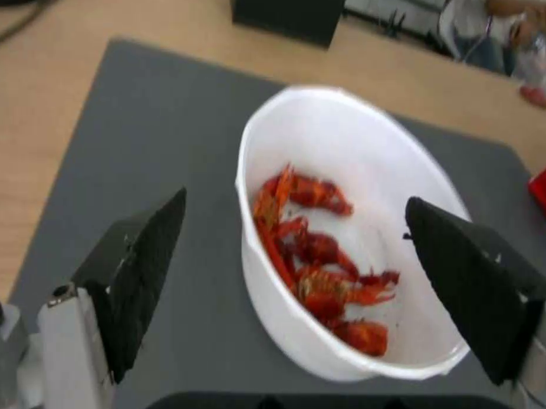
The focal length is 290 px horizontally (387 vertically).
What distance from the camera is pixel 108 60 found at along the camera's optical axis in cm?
39.4

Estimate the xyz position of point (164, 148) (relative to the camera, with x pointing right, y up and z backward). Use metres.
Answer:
(-0.133, 0.052, -0.348)

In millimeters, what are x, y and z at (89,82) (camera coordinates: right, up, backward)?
(-237, 119, -367)

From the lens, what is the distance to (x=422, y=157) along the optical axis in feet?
1.02

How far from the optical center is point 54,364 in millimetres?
60

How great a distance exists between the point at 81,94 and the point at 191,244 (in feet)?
0.69

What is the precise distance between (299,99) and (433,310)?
207mm

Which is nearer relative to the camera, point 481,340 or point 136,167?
point 481,340

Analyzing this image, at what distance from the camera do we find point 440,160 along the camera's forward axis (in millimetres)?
523

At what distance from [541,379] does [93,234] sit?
31.3 centimetres

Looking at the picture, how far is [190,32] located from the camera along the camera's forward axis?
49.2 centimetres

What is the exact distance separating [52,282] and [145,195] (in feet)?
0.34

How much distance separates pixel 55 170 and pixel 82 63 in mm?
145

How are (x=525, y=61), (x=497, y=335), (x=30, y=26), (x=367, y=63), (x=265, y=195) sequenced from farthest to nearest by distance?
(x=525, y=61) → (x=367, y=63) → (x=30, y=26) → (x=265, y=195) → (x=497, y=335)

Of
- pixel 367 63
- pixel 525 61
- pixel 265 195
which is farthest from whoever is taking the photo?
pixel 525 61

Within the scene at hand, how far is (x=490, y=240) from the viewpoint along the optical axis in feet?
0.29

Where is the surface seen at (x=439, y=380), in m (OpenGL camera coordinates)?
(0.181, -0.144, -0.306)

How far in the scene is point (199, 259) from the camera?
29.2 centimetres

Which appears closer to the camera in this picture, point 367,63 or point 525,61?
point 367,63

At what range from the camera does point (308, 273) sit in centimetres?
27.7

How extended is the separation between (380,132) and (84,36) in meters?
0.42

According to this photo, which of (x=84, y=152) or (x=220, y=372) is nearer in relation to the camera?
(x=220, y=372)

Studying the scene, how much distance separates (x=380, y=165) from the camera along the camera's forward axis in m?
0.33
